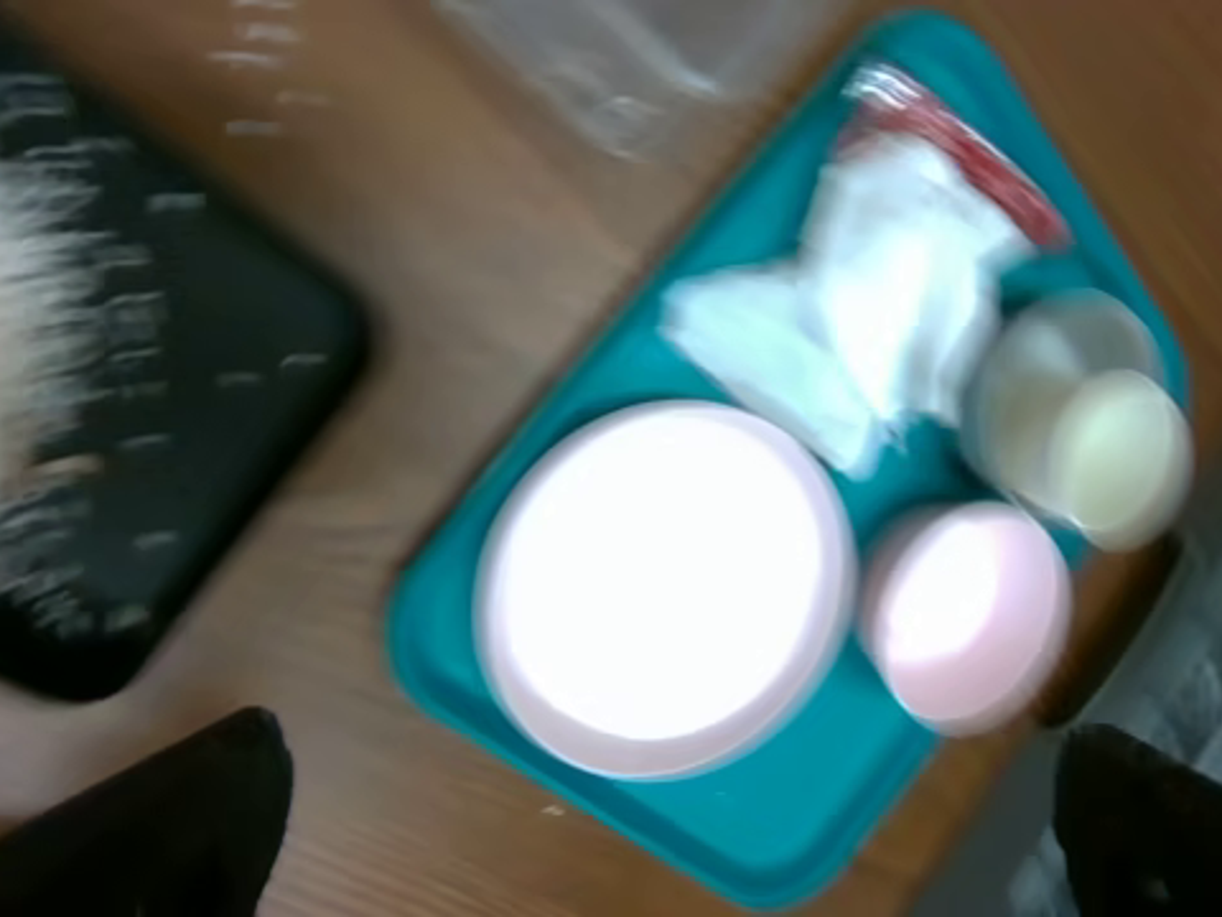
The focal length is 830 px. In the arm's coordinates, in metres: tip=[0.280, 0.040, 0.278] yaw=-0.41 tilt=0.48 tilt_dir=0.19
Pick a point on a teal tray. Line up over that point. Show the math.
Teal tray: at (762, 826)
Where the gripper would land: (411, 421)
Error right in the picture ≈ 0.178 m
Error up in the picture ≈ -0.241 m
Picture right, in the arm's axes = (cos(yaw), sin(yaw)) = (cos(-0.41), sin(-0.41)) = (0.917, -0.399)
Picture up, in the arm's axes = (-sin(yaw), cos(yaw)) = (0.399, 0.917)
Move = error right × picture right + error up × picture up = 0.178 × (0.917, -0.399) + (-0.241) × (0.399, 0.917) = (0.067, -0.292) m
Target = tip + move = (0.280, 0.040) + (0.067, -0.292) = (0.347, -0.252) m
Length of the move = √(0.067² + (-0.292)²) = 0.300 m
Lined up before moving (within 0.02 m)? 0.300 ≥ 0.02, so no
